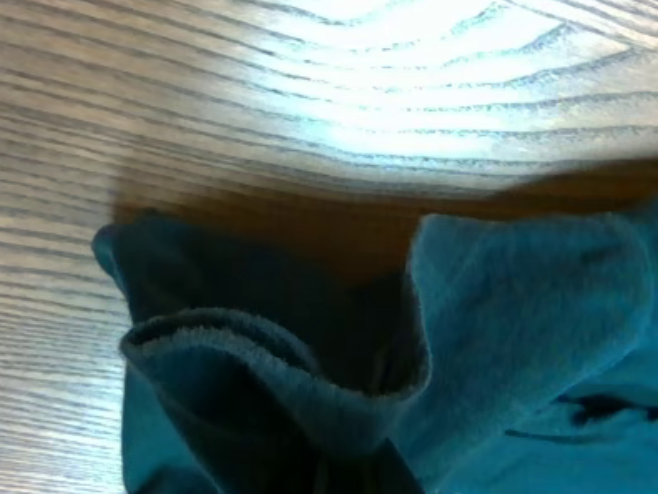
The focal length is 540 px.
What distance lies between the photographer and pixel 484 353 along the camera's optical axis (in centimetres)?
21.5

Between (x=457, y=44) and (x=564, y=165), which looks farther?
(x=564, y=165)

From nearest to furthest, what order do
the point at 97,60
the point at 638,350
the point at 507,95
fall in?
the point at 97,60 < the point at 507,95 < the point at 638,350

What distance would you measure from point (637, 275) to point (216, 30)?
0.192 m

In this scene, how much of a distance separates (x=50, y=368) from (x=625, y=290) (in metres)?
0.240

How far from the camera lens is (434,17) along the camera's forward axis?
0.206m

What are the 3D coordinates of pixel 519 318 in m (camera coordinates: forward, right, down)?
(0.215, 0.077, 0.029)

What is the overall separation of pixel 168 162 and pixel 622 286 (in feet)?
0.618

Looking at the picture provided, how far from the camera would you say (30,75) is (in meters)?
0.193

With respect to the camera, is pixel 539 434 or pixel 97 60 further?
pixel 539 434

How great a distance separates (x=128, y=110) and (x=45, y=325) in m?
0.093

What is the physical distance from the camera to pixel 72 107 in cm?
19.8

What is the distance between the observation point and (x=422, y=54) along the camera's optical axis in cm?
21.0

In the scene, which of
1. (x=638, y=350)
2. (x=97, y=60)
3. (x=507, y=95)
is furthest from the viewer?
(x=638, y=350)

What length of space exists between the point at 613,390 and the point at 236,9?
24.2 centimetres

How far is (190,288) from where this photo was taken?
0.209 meters

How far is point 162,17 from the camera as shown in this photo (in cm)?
19.4

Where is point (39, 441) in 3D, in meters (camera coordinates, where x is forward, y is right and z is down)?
(0.234, -0.125, 0.084)

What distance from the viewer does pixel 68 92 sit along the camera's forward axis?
196 millimetres

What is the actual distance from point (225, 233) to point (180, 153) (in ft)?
0.114

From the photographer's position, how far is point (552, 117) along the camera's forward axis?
0.224 m

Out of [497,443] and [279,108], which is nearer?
[279,108]

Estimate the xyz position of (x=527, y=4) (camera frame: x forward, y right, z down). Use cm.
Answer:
(21.0, 7.8, -9.5)
